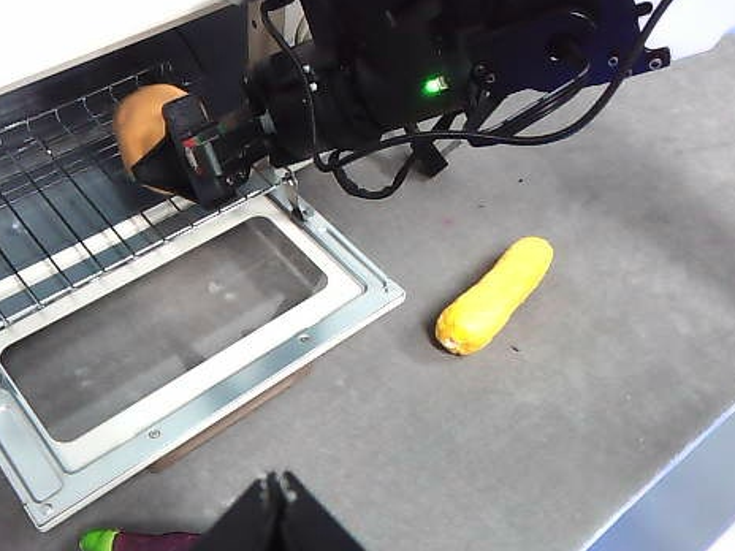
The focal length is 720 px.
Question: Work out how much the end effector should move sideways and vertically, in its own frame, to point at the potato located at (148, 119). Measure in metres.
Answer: 0.081 m left, 0.049 m up.

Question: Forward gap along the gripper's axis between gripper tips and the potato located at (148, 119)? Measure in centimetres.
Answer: About 36.6 cm.

